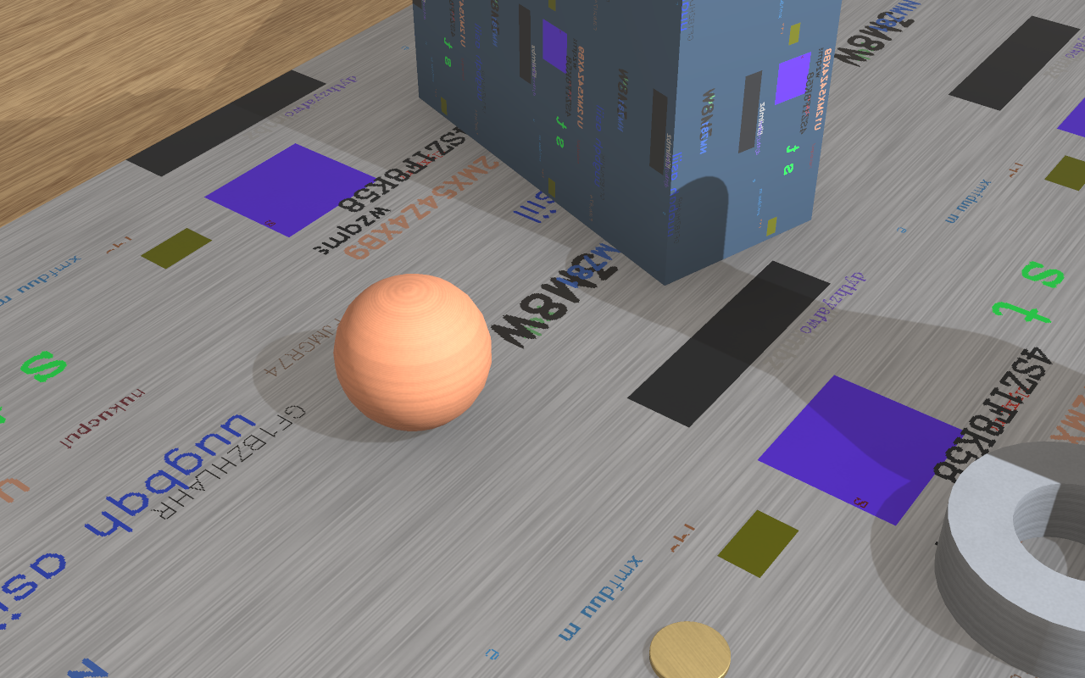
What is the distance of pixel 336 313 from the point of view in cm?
42.9

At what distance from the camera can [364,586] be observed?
13.56 inches

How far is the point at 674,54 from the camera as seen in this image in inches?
15.35

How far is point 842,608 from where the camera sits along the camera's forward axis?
33.8 cm

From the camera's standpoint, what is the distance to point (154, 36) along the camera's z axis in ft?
7.066

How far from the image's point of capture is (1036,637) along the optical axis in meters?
0.316

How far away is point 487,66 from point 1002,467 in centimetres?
22.5

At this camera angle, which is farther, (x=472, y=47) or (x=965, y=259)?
(x=472, y=47)

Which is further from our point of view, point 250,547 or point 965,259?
point 965,259

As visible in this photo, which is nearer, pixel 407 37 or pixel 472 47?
pixel 472 47

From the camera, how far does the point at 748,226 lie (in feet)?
1.471

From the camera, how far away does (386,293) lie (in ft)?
1.205

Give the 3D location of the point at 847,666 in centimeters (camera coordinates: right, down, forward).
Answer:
(7.1, 7.6, 32.5)

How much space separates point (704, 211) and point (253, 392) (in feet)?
0.481

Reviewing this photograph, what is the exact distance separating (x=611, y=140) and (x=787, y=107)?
55 mm

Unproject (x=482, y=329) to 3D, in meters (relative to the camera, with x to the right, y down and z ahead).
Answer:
(-0.016, -0.003, 0.374)

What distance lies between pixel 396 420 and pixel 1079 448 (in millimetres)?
175
